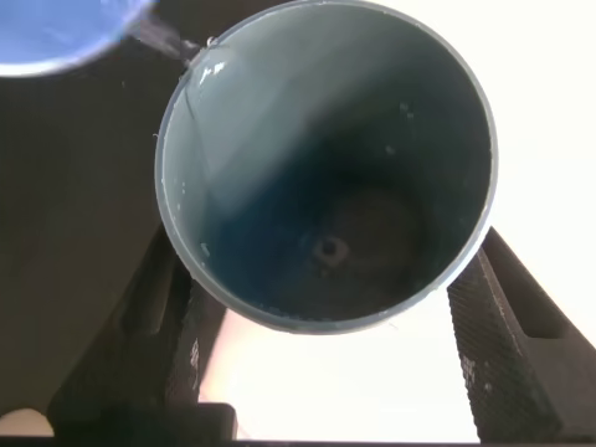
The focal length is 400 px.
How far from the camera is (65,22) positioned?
0.330 feet

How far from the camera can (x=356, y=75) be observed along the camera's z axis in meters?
0.102

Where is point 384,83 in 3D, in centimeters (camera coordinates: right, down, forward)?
(2.2, -3.5, 10.1)

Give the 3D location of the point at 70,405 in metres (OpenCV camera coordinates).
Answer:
(-0.038, 0.031, 0.066)

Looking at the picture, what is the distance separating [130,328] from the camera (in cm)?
8.0

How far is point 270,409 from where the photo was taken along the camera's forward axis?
15.83 inches

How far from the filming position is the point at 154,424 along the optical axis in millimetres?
64

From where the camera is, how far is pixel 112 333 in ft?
0.257

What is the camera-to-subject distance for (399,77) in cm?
9.7

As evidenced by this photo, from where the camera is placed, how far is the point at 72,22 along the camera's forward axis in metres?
0.101

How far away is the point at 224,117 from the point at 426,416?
42.0 cm
